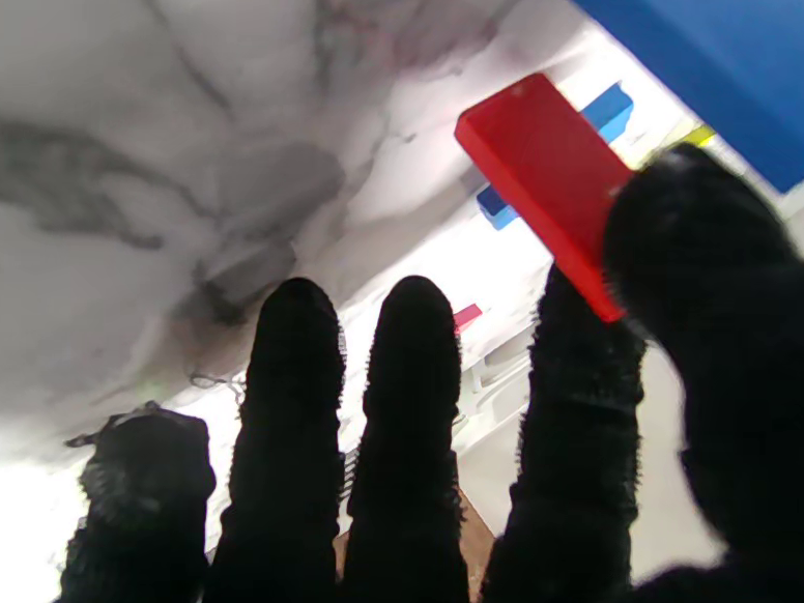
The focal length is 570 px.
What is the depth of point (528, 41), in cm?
9.5
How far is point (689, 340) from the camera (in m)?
0.062
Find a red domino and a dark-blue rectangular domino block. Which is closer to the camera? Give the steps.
Red domino: pixel (538, 150), depth ≈ 10.4 cm
Dark-blue rectangular domino block: pixel (772, 69), depth ≈ 6.0 cm
Comparison: 6.0 < 10.4
Closer to the camera: dark-blue rectangular domino block
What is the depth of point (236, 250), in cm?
9.2
